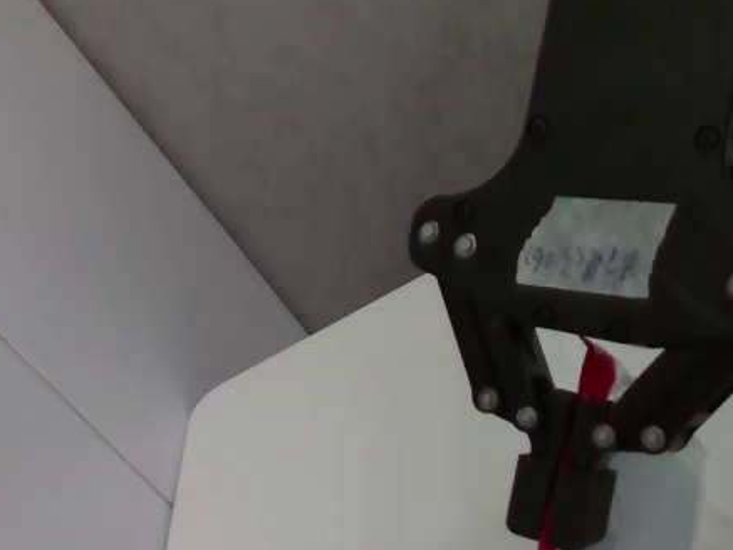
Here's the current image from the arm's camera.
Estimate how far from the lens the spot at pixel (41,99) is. 830 millimeters
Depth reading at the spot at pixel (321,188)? 1028 millimeters
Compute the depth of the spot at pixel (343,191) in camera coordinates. 1031 millimeters
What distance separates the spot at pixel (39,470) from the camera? 610 millimeters
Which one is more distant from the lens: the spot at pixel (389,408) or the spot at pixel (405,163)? The spot at pixel (405,163)
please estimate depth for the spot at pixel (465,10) 930 millimeters
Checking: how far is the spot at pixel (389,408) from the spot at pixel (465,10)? 426 millimeters
